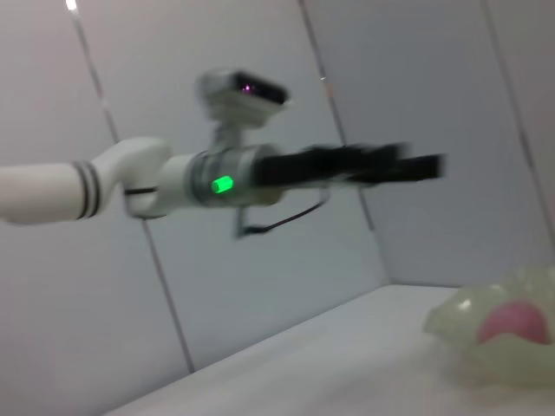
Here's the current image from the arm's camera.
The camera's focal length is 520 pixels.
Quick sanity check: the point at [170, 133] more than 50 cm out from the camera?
yes

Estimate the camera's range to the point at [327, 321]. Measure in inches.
36.2

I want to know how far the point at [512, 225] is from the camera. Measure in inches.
27.6

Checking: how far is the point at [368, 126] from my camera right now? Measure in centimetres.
91.9

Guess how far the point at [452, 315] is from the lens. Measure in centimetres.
59.3

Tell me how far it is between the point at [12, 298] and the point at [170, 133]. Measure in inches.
14.2

